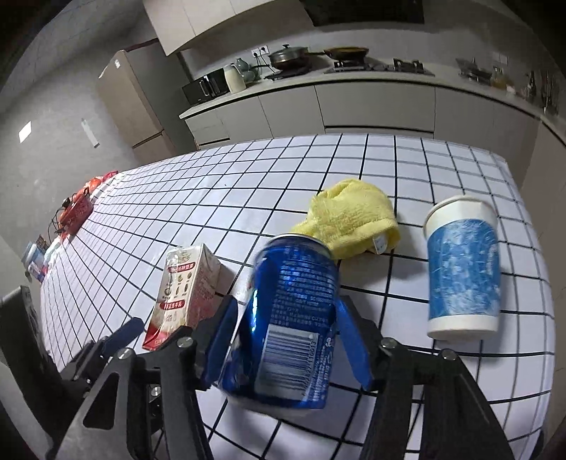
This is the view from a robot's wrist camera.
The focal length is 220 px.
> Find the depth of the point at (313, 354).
~3.8 in
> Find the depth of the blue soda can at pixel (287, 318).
~4.1 in
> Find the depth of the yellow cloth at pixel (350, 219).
~6.1 in
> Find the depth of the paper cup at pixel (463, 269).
~3.7 in
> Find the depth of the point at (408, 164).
~9.5 in
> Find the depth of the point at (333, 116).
~48.9 in
